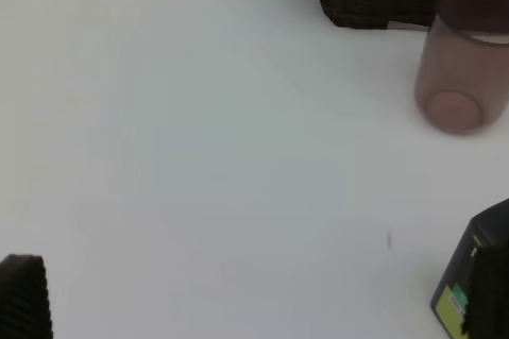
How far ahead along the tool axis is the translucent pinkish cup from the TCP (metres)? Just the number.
0.29
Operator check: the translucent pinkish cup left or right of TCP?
right
